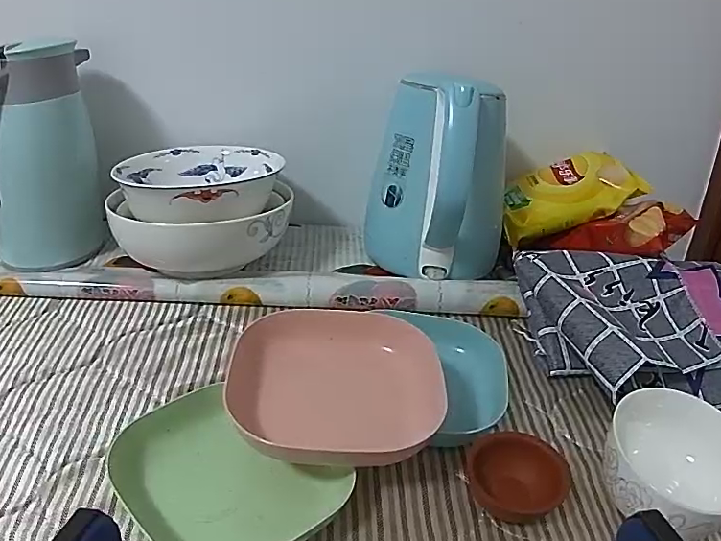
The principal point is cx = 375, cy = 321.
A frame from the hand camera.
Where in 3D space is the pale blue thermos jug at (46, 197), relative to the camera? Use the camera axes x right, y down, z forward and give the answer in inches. [-13.0, -6.0, 20.7]
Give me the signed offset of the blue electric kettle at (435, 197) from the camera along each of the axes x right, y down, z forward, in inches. [2.2, -5.0, 19.4]
